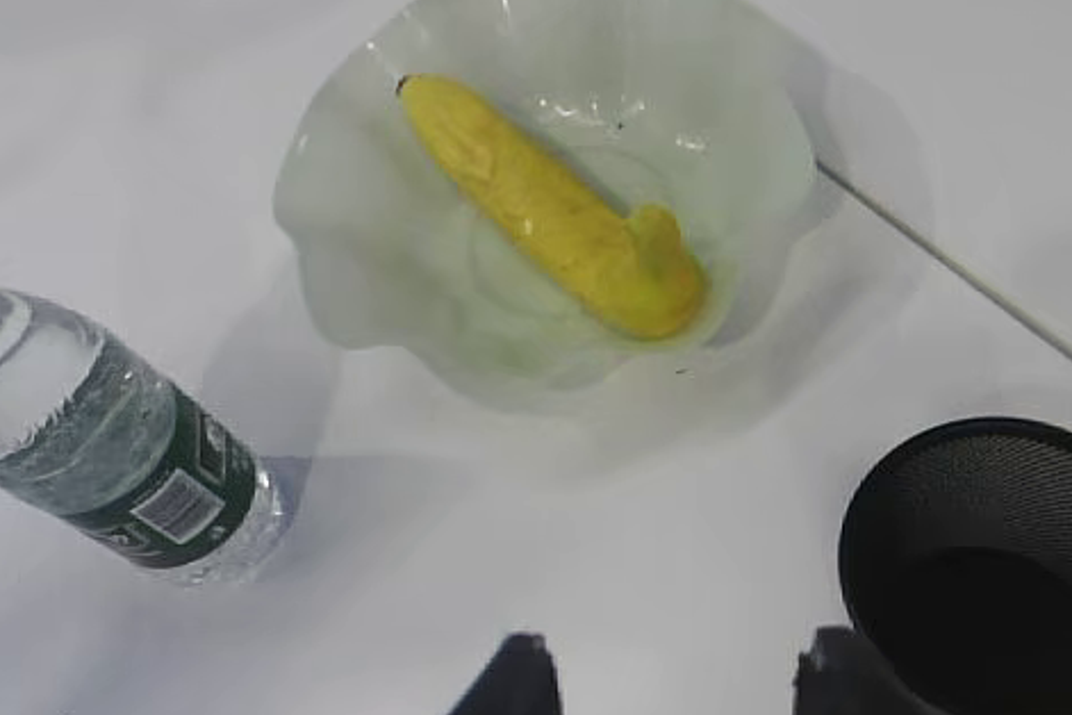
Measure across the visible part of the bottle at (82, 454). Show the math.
Physical size ~ 5.5 cm
Edges: (50, 513), (138, 357)
Size in pixels = sqrt((138 - 50)**2 + (513 - 357)**2) = 179 px
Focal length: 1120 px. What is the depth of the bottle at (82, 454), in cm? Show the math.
Depth = focal length * physical size / size in pixels = 1120 * 5.5 / 179 = 34.4 cm
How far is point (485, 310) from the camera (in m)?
0.45
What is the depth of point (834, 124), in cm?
47.6
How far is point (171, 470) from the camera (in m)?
0.37
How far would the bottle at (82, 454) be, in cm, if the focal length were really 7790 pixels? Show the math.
Depth = focal length * physical size / size in pixels = 7790 * 5.5 / 179 = 239.4 cm
